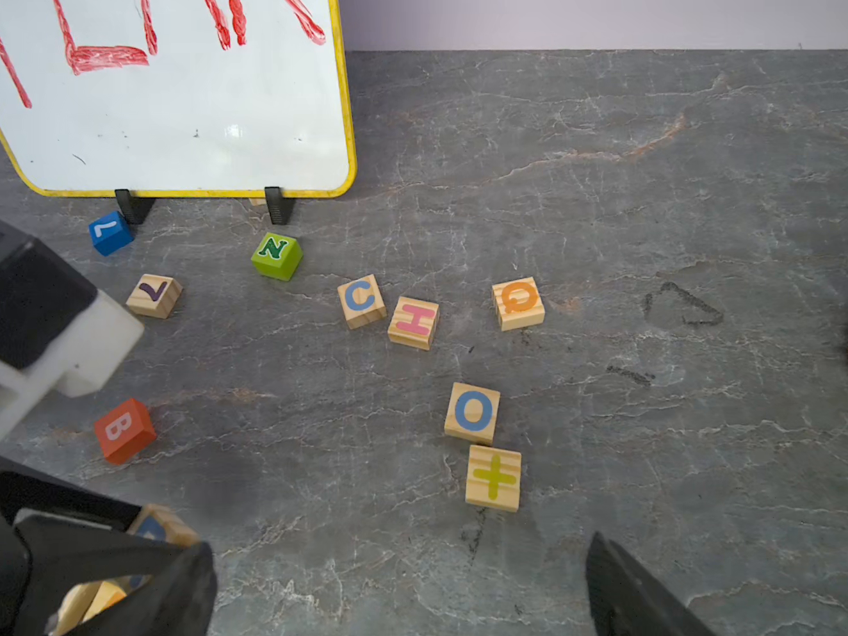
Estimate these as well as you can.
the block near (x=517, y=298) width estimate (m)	0.03
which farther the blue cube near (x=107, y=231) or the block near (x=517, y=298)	blue cube
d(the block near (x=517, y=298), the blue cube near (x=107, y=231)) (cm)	36
